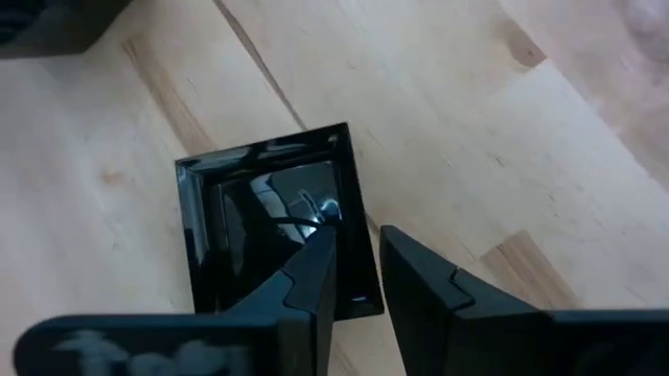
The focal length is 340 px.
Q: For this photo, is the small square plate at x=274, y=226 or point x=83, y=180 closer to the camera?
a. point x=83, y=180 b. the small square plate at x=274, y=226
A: b. the small square plate at x=274, y=226
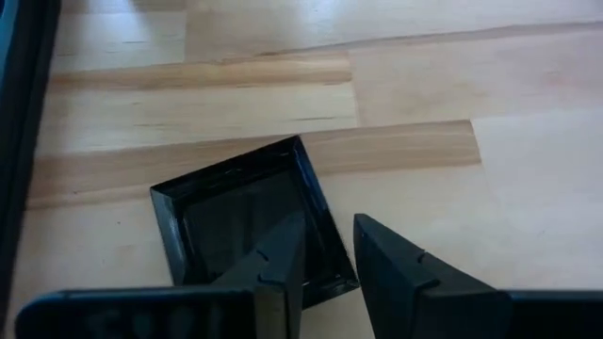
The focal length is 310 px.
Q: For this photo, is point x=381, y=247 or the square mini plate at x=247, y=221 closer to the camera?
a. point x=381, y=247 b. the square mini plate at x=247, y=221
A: a. point x=381, y=247
